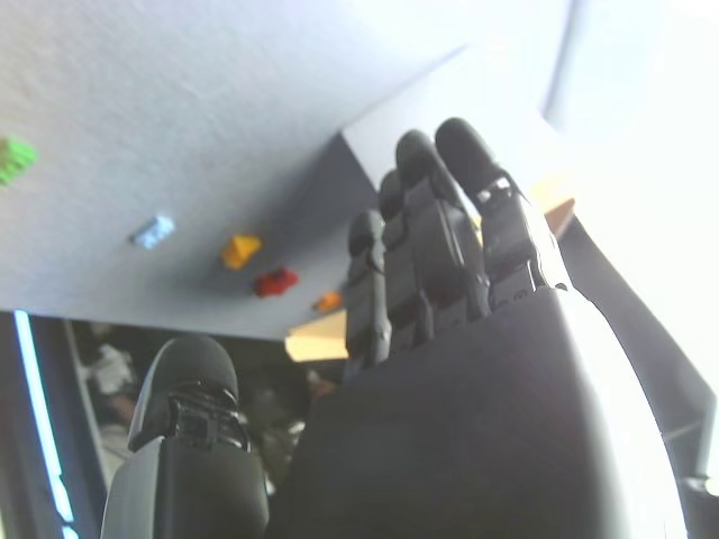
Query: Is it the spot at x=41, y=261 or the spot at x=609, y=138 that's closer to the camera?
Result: The spot at x=41, y=261
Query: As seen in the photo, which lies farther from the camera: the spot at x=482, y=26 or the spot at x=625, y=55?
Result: The spot at x=625, y=55
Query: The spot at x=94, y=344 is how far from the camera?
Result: 0.663m
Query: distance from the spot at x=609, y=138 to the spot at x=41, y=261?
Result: 0.608m
